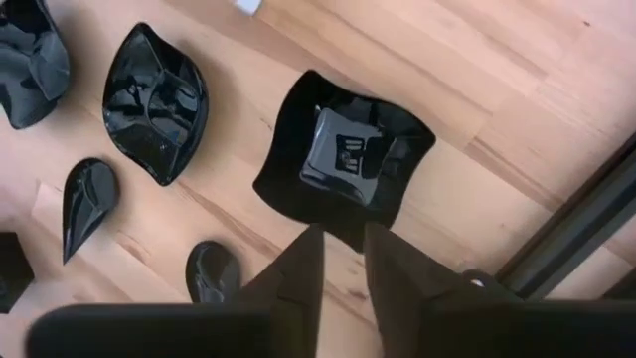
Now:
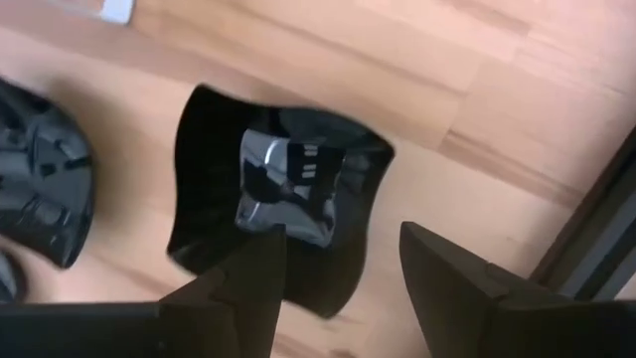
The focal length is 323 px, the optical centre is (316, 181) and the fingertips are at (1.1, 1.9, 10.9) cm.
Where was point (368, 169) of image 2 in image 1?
[409, 154]
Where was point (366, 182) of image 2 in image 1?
[405, 164]
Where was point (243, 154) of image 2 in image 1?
[319, 127]
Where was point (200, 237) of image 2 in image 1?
[273, 182]
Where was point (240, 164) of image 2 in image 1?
[315, 133]
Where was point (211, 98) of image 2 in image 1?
[314, 80]
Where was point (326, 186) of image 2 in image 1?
[375, 162]
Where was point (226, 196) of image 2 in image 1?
[297, 156]
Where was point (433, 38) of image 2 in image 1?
[477, 68]
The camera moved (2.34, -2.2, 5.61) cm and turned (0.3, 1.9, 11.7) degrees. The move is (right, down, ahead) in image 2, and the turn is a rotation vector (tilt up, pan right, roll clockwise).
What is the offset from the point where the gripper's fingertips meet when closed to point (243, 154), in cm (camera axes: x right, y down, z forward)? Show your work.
In image 1: (319, 127)
Lens distortion: small
With the camera's turn undone = (319, 127) rotated by (-0.3, -1.9, -11.7) degrees = (298, 130)
Parallax in x = 298 - 243 = 55 px
Pixels from centre = 298 - 316 = -18 px
Depth = (focal length · move right - pixels from centre · move ahead) / parallax = (323 · 2.34 - (-18) · 5.61) / 55 = (755.82 - (-100.98)) / 55 = 856.8 / 55 = 15.6 cm
Right of the camera = (x - centre x) · depth / focal length = (243 - 316) · 15.6 / 323 = -3.5 cm
Down from the camera = (y - centre y) · depth / focal length = (154 - 181) · 15.6 / 323 = -1.3 cm
Offset = (right, down, depth) - fingertips = (-3.5, -1.3, 15.6) - (1.1, 1.9, 10.9) = (-4.6, -3.2, 4.7) cm
Between the fingers? no
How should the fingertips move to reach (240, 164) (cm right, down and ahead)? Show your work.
In image 1: (315, 133)
Lens distortion: small
With the camera's turn undone = (315, 133) rotated by (-0.3, -1.9, -11.7) degrees = (295, 137)
Parallax in x = 295 - 240 = 55 px
Pixels from centre = 295 - 316 = -21 px
Depth = (focal length · move right - pixels from centre · move ahead) / parallax = (323 · 2.34 - (-21) · 5.61) / 55 = (755.82 - (-117.81)) / 55 = 873.63 / 55 = 15.9 cm
Right of the camera = (x - centre x) · depth / focal length = (240 - 316) · 15.9 / 323 = -3.7 cm
Down from the camera = (y - centre y) · depth / focal length = (164 - 181) · 15.9 / 323 = -0.8 cm
Offset = (right, down, depth) - fingertips = (-3.7, -0.8, 15.9) - (1.1, 1.9, 10.9) = (-4.8, -2.7, 5.0) cm
Between the fingers? no
